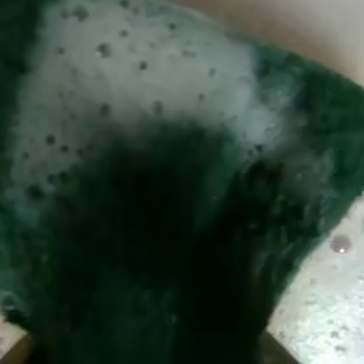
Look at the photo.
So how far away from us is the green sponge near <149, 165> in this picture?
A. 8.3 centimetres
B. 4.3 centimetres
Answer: A.
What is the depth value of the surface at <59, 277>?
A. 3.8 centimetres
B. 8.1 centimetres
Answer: B.
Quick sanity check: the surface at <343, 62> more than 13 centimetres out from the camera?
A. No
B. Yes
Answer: A.
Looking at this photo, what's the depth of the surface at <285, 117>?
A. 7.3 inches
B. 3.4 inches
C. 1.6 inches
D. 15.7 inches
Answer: B.
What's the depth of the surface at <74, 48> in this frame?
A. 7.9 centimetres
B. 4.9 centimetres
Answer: A.
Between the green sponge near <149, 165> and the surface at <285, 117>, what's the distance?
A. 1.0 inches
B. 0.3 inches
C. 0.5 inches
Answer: A.
